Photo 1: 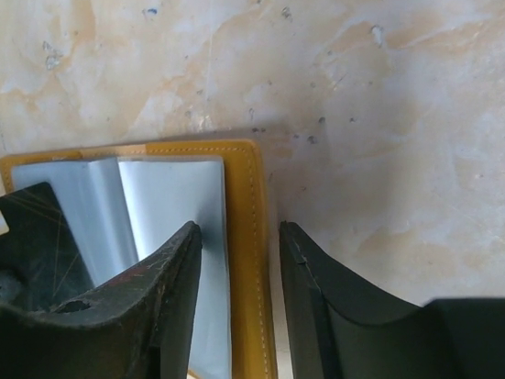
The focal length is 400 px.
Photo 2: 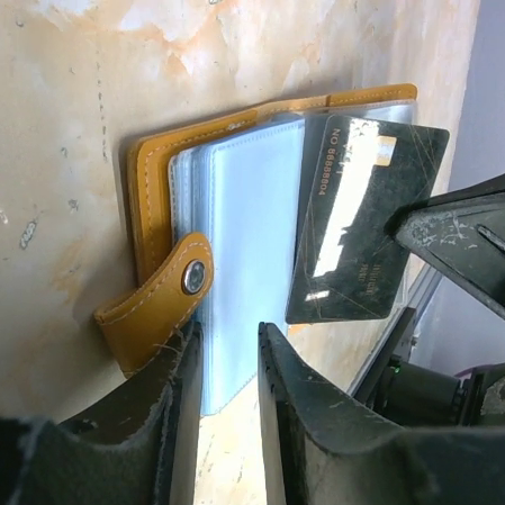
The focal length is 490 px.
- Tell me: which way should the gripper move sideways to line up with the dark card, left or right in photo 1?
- left
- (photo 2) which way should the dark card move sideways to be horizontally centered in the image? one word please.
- left
